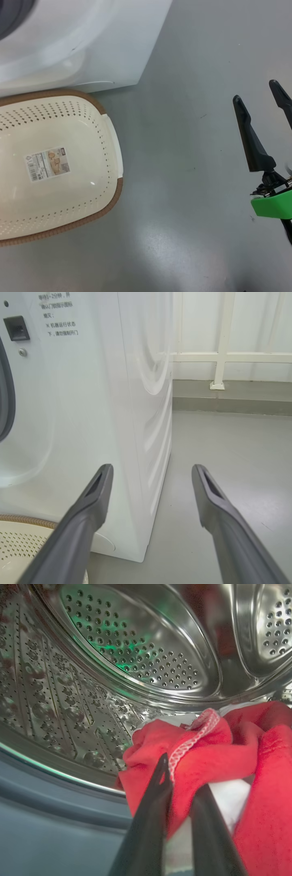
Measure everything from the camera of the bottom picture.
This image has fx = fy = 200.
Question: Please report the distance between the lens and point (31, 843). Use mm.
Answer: 135 millimeters.

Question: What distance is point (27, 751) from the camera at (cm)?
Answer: 17.6 centimeters.

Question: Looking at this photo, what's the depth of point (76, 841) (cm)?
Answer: 14.9 centimeters.

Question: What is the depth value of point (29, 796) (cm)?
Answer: 15.4 centimeters.

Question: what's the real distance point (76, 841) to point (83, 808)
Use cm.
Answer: 2.5 centimeters.

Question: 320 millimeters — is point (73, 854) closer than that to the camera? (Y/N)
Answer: Y.

